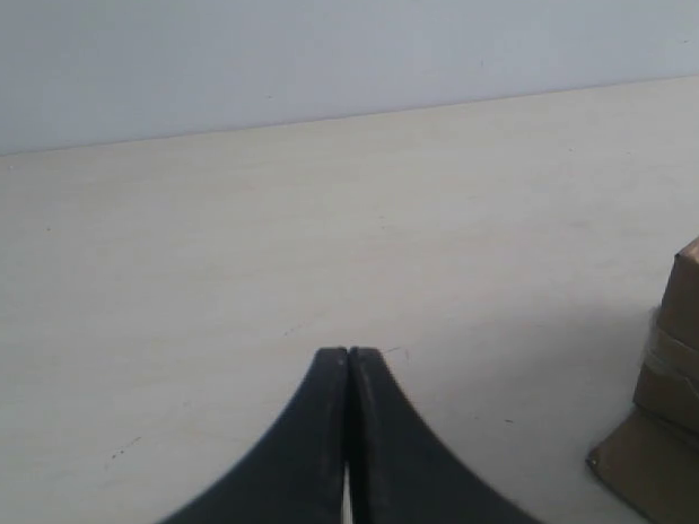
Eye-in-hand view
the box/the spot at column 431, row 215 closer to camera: The box.
